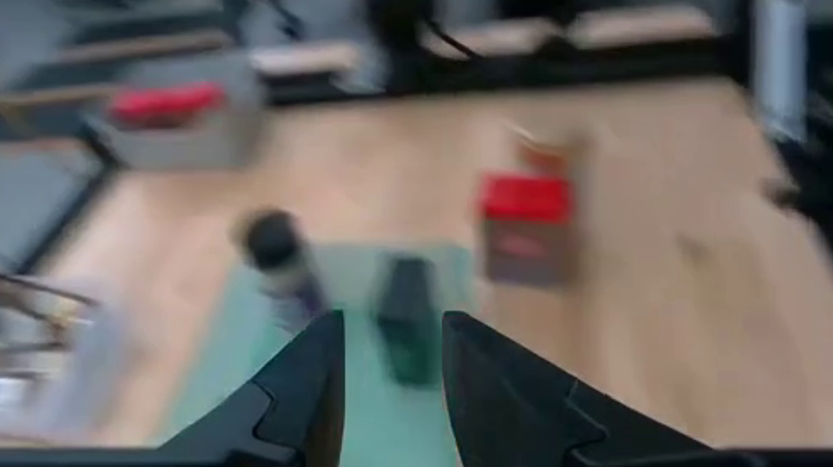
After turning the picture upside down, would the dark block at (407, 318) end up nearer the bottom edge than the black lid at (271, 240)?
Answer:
no
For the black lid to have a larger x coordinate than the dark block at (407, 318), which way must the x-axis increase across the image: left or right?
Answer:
left
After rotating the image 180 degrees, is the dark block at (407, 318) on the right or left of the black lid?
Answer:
left
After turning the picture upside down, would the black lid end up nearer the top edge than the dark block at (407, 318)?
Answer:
no
